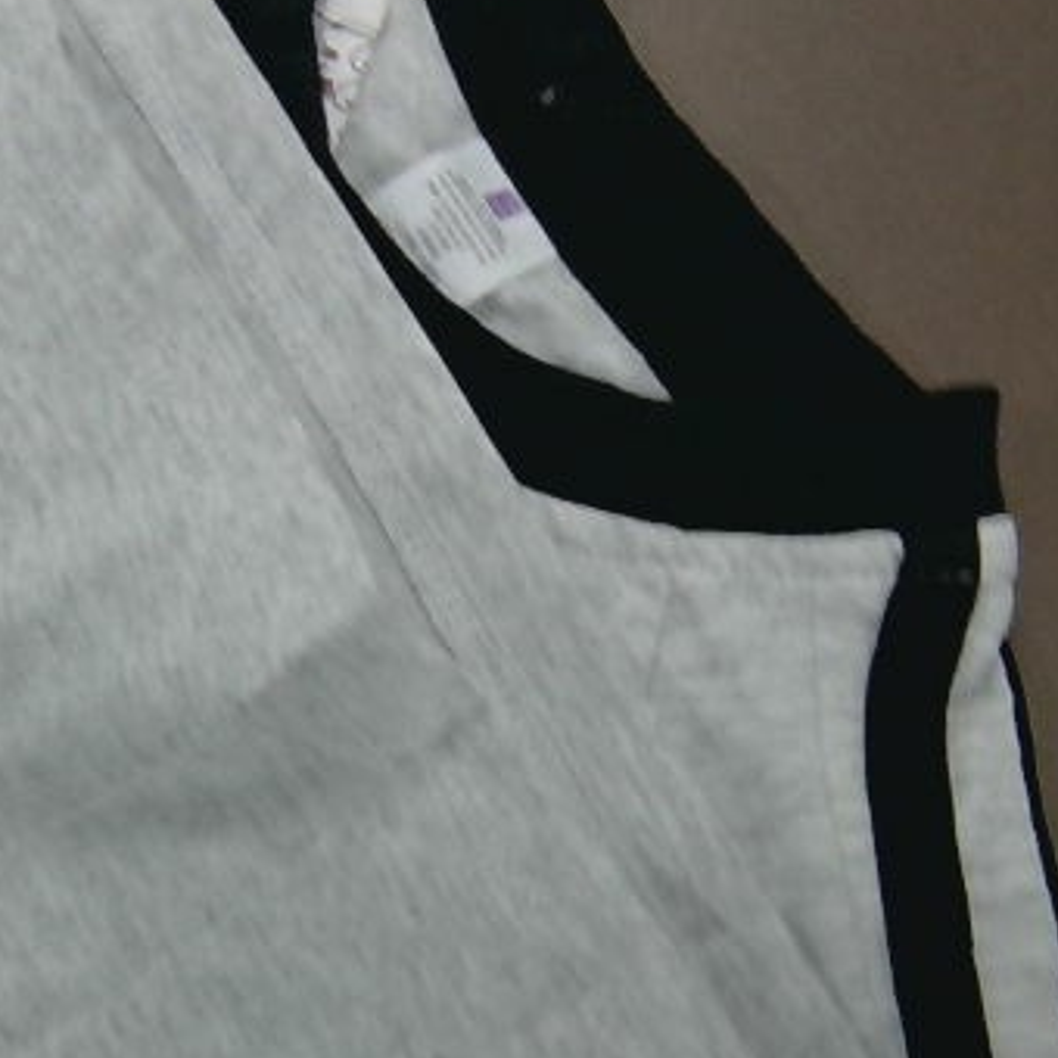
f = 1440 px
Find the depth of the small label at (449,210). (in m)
It's roughly 0.237m from the lens.
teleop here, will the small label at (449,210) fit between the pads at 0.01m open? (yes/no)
No.
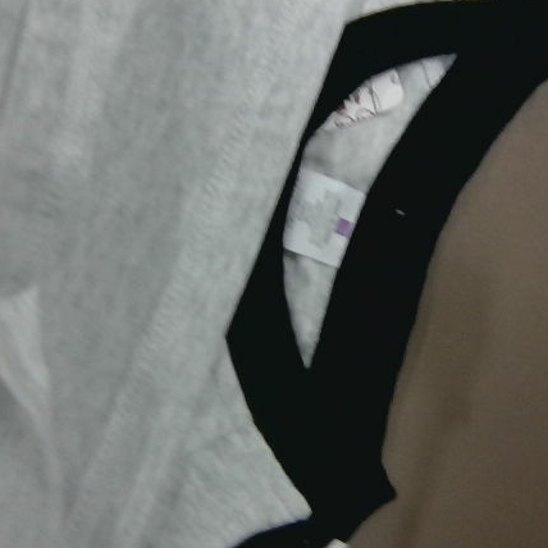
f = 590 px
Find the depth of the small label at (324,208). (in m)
It's roughly 0.188m from the lens.
